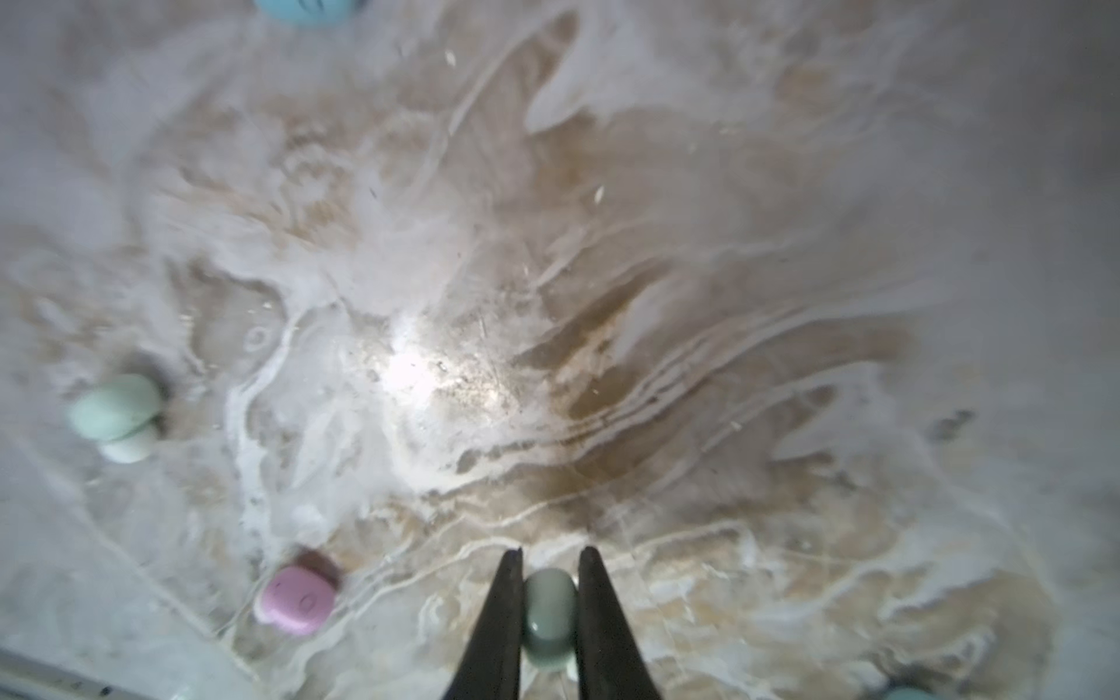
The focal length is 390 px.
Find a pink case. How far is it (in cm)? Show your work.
Location: (297, 599)
Endpoints: (266, 587), (329, 614)
Size in the image = √((329 - 266)² + (614 - 587)²) = 69 px
Physical size ≈ 2.1 cm
Distance from the camera = focal length · physical size / size in the image = 390 · 2.1 / 69 = 11.9 cm
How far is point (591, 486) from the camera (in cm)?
10.9
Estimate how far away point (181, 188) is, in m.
0.098
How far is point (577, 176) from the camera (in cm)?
8.5
